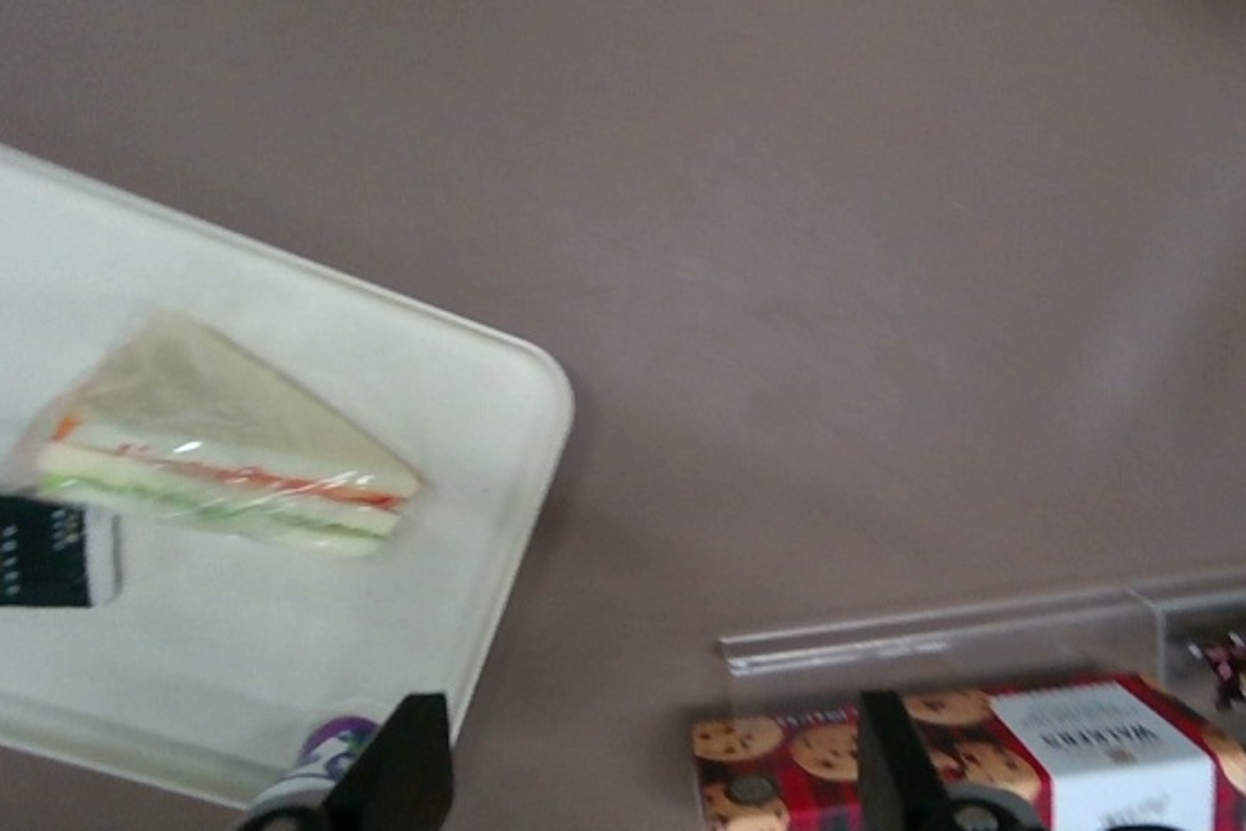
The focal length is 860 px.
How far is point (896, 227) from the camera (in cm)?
44.2
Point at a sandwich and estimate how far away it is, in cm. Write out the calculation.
Position in the image: (183, 429)
Opposite edges: (68, 398), (406, 463)
Size in the image = √((406 − 68)² + (463 − 398)²) = 344 px
Real size ≈ 16.1 cm
Distance = focal length × real size / size in the image = 860 × 16.1 / 344 = 40.3 cm
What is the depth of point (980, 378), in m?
0.455
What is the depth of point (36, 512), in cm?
38.3
